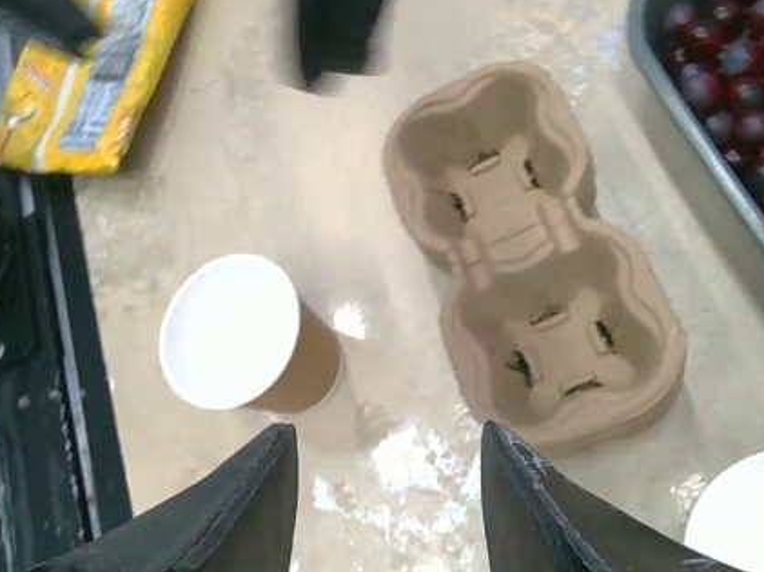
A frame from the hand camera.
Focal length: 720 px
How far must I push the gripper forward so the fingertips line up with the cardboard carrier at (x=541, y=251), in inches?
7.3 inches

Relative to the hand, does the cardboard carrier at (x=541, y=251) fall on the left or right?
right

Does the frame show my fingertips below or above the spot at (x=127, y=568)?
above

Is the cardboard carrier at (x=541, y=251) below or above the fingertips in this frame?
above

